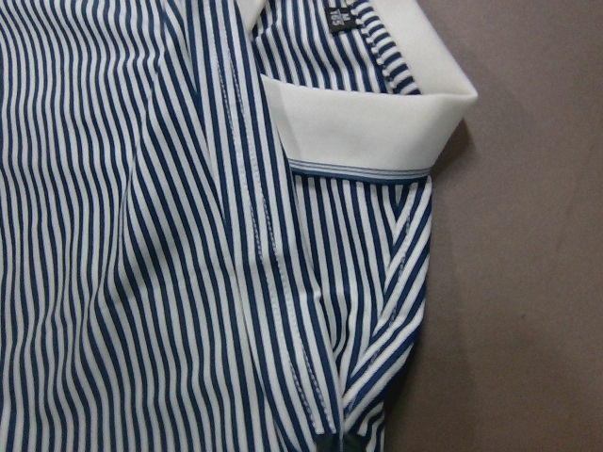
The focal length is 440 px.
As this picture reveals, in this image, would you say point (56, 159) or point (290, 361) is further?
point (56, 159)

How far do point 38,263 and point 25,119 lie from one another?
101mm

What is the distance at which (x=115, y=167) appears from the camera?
28.0 centimetres

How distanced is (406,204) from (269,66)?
10.8 cm

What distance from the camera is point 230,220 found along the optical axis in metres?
0.229

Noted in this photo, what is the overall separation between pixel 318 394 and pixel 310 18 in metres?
0.197

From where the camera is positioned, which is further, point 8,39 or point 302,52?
point 8,39

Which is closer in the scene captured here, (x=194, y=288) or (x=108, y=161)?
(x=194, y=288)

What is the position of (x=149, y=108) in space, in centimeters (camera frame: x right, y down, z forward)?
(-9.0, -6.8, 25.7)

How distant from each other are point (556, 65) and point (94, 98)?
27.0 centimetres

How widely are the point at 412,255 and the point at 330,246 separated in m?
0.042

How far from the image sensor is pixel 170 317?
24.2cm

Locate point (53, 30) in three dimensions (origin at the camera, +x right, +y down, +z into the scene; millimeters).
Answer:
(-173, -135, 302)

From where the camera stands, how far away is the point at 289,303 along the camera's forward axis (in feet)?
0.719

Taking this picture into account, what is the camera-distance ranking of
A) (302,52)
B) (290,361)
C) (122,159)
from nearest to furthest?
(290,361), (302,52), (122,159)

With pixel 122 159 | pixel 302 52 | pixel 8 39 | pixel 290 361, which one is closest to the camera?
pixel 290 361

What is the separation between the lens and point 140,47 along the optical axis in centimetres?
27.9

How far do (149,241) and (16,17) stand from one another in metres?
0.207

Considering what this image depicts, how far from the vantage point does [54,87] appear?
0.969ft

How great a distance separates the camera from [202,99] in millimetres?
243

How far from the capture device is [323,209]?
0.230 metres

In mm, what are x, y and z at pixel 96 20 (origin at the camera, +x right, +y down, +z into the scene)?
(-137, -136, 288)

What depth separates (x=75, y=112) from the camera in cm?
28.6
